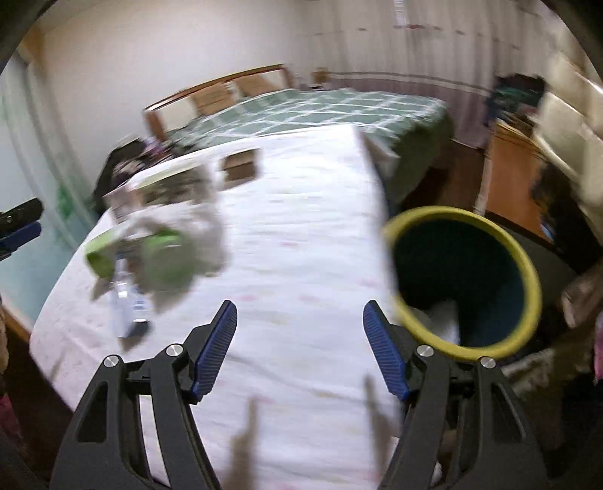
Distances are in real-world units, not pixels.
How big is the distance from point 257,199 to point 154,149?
216.4 centimetres

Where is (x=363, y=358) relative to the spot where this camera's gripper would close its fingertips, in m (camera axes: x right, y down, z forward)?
(0.042, 0.039, 0.010)

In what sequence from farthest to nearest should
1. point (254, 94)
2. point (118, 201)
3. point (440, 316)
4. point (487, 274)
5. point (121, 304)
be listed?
point (254, 94)
point (440, 316)
point (487, 274)
point (118, 201)
point (121, 304)

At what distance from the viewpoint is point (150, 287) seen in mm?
224

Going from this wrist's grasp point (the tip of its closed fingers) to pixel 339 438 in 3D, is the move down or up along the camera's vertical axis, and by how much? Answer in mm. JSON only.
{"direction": "down", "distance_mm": 80}

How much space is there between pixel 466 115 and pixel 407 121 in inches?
71.42

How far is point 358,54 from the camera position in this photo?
7.368 ft

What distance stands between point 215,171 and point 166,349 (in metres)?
0.42

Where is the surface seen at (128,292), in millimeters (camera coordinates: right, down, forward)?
(-191, 51, 204)

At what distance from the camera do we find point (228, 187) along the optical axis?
0.36 meters

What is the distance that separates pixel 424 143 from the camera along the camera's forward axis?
1179 mm

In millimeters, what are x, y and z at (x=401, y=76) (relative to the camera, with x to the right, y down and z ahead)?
(1283, -2142, 2111)

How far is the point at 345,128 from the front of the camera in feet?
1.39

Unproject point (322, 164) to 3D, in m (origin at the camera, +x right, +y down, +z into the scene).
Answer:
(0.037, -0.132, 0.355)

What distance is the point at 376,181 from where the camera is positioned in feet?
1.00

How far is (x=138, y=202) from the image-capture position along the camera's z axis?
0.928ft

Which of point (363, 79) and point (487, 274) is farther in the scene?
point (363, 79)

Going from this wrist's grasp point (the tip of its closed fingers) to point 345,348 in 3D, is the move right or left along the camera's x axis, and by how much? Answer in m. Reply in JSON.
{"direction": "right", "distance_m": 0.031}

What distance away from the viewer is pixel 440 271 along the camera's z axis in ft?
1.13

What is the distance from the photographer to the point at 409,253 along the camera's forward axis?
32.6 centimetres

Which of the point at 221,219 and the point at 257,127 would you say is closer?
the point at 221,219

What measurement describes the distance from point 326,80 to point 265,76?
3.406 ft

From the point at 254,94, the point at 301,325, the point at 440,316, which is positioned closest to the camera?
the point at 301,325

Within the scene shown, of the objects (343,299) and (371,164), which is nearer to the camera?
(343,299)

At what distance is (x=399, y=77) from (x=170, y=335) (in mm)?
3268

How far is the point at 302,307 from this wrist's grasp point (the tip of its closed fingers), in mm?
51

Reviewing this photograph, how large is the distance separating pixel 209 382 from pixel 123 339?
19.1 cm
